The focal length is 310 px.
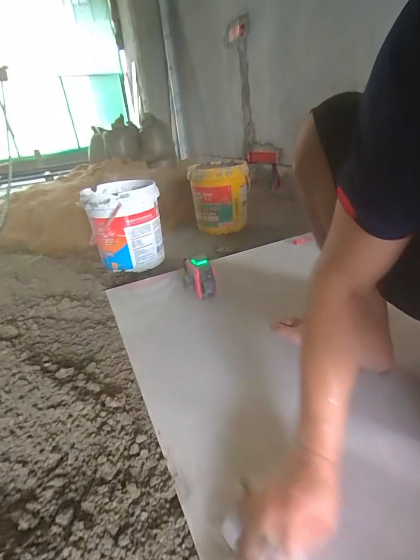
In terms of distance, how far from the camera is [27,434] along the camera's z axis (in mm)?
544

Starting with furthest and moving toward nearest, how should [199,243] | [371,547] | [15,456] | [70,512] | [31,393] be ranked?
[199,243]
[31,393]
[15,456]
[70,512]
[371,547]

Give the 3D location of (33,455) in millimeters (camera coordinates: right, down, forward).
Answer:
(-297, 296, 519)

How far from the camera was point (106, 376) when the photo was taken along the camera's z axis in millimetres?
656

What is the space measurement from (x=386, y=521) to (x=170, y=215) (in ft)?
5.601

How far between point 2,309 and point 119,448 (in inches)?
23.17

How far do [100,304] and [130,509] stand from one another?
2.034ft

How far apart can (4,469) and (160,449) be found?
0.256 metres

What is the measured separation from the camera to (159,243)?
1380mm

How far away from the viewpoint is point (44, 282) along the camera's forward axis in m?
0.964

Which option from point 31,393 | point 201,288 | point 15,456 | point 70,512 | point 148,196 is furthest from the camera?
point 148,196

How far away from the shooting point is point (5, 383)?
2.084 ft

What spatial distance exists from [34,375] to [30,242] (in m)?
1.517

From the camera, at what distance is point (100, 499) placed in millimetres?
413

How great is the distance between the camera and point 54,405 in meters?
0.571

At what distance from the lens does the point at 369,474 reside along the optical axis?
1.359 feet

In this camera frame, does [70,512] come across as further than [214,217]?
No

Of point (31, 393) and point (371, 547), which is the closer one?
point (371, 547)

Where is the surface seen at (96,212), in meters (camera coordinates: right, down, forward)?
(-0.446, -0.268, 1.216)

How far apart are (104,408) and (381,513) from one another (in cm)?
44.8

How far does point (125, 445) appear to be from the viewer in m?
0.498

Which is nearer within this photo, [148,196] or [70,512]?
[70,512]

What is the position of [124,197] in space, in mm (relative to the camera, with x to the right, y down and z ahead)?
(-326, -313, 1171)
